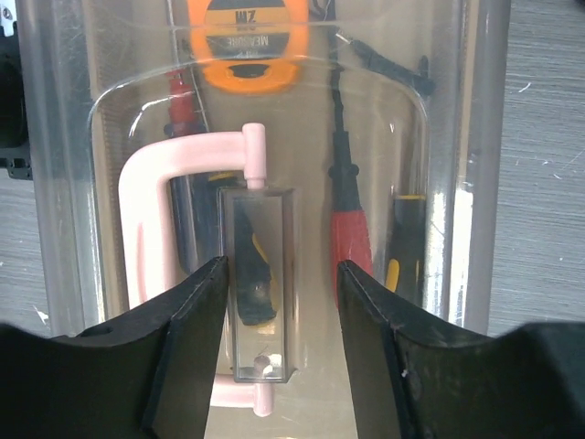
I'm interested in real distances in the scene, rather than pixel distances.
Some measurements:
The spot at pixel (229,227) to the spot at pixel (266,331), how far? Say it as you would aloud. Two inches.
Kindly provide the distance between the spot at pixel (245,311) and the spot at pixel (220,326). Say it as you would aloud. One inch.
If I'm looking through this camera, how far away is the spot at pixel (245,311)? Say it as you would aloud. Six inches.
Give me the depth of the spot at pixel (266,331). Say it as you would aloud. Six inches.
